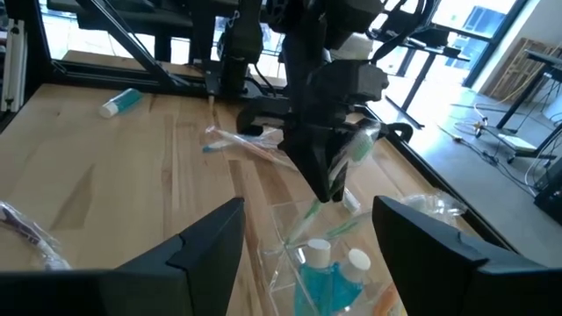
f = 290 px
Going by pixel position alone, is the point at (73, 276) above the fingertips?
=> no
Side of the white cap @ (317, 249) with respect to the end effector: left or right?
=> right
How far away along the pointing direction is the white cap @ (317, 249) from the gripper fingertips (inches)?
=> 4.8 in
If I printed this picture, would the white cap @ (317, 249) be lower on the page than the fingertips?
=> yes
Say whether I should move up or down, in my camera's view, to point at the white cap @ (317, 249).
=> down
